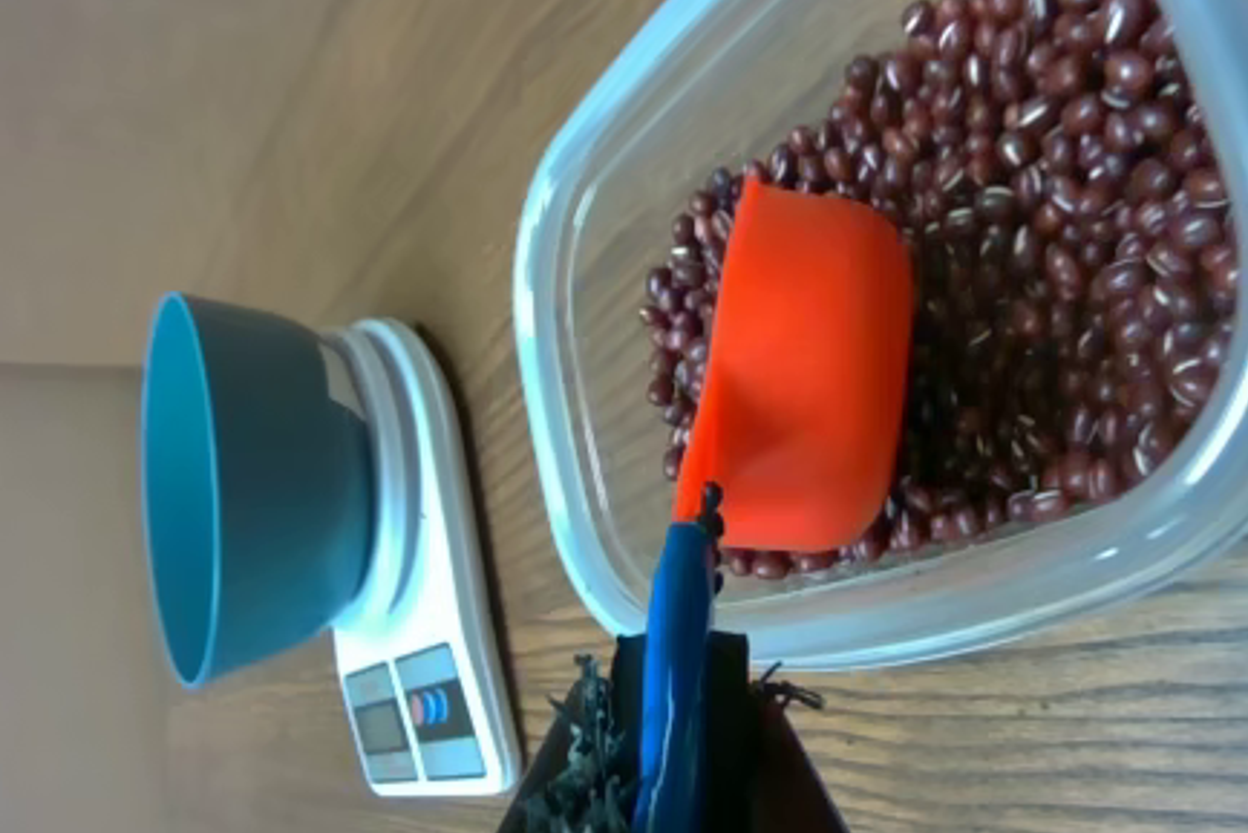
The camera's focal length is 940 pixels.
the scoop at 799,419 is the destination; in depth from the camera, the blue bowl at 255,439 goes closer
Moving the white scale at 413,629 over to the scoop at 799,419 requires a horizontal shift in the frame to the right.
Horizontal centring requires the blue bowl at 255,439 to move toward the right.
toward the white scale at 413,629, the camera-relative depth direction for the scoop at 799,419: farther
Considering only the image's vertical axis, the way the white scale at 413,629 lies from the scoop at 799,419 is down.
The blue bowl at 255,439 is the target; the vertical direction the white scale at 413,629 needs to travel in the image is up.
